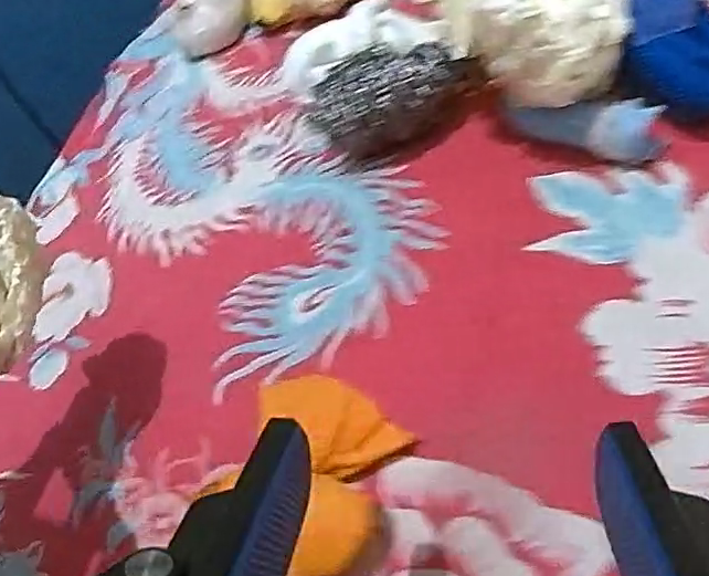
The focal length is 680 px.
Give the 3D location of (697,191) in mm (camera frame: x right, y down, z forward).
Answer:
(115, -32, 207)

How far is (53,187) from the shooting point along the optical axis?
0.413 m

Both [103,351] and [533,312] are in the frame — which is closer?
[533,312]

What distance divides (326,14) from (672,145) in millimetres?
238

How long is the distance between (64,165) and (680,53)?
1.246ft

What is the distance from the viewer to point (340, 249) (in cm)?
26.0

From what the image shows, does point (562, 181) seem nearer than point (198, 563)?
No

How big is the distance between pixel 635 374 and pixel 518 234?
0.227ft

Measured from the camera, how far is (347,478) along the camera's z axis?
201 millimetres

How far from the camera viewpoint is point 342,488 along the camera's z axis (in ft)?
0.595

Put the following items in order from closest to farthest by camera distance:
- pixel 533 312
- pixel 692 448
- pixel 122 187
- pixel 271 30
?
pixel 692 448
pixel 533 312
pixel 122 187
pixel 271 30

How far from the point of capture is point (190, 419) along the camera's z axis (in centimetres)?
24.4

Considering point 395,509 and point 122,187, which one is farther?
point 122,187

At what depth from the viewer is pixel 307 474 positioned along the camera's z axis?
121 mm

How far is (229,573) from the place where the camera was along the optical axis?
81 mm

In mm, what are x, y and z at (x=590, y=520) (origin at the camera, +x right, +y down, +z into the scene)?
(60, 62, 163)

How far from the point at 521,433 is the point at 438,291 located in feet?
0.203

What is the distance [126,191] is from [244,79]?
95mm

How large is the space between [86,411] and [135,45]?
347 mm

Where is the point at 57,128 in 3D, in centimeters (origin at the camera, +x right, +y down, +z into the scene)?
(-33.3, -17.0, 68.8)

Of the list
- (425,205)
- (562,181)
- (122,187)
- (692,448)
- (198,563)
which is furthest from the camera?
(122,187)

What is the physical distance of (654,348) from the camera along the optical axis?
0.183m

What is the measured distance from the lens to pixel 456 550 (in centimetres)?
17.4
